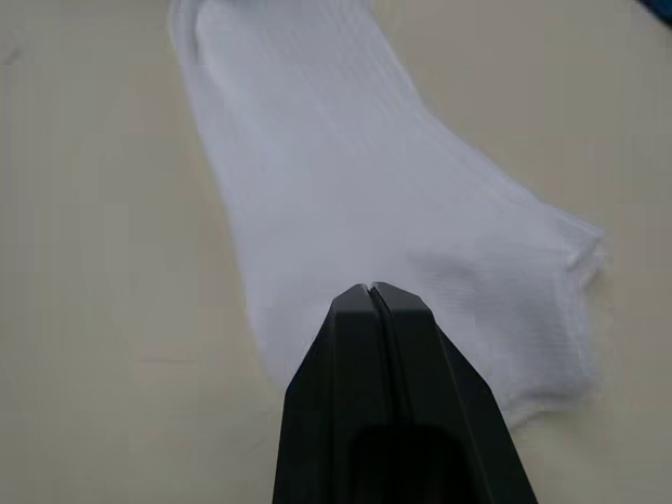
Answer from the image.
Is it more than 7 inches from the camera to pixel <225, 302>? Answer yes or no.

no

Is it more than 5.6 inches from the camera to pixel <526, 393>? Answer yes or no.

no

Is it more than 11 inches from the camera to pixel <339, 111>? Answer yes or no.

no

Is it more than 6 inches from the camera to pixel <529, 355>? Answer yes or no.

no

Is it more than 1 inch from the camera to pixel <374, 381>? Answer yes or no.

yes

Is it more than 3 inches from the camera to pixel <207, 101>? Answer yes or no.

yes

